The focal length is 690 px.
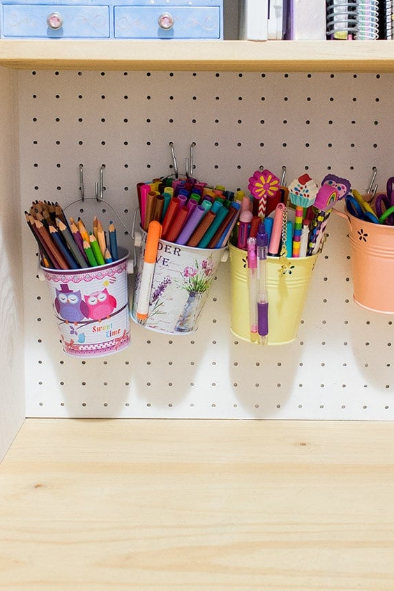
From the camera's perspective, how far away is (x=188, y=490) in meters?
0.88

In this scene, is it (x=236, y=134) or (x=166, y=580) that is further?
(x=236, y=134)

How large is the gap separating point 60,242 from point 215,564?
438 mm

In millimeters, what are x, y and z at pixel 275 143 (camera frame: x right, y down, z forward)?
(113, -220, 992)

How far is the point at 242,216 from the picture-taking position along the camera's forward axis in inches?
36.0

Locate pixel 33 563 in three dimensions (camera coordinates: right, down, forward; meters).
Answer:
(-0.17, 0.28, 0.73)

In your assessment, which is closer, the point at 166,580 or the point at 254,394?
the point at 166,580

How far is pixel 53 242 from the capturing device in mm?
901

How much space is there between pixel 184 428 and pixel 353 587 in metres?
0.41

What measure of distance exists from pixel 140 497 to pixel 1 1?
2.00ft

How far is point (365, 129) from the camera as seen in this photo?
99 centimetres

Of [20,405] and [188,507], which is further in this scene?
[20,405]

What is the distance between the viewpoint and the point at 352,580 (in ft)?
2.31

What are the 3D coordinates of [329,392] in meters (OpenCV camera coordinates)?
(0.21, 0.15, 1.08)

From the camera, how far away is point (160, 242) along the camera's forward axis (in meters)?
0.90

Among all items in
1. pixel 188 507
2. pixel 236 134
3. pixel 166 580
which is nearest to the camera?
pixel 166 580

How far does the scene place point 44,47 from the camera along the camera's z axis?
74cm

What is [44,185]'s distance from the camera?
101cm

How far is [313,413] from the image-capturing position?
3.55ft

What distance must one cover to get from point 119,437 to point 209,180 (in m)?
0.40

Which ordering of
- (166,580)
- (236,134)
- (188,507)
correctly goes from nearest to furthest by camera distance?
1. (166,580)
2. (188,507)
3. (236,134)

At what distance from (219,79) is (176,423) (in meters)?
0.52

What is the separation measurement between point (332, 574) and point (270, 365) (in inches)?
15.7
